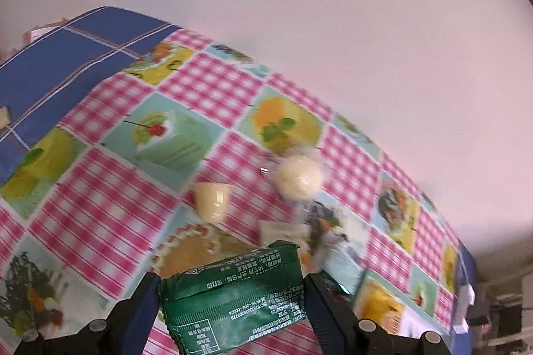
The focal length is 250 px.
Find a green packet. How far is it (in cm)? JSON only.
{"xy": [221, 305], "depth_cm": 10.3}
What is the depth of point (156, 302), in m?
0.100
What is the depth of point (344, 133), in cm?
36.9
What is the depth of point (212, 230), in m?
0.257
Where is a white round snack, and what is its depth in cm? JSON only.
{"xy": [298, 177], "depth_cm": 26.8}
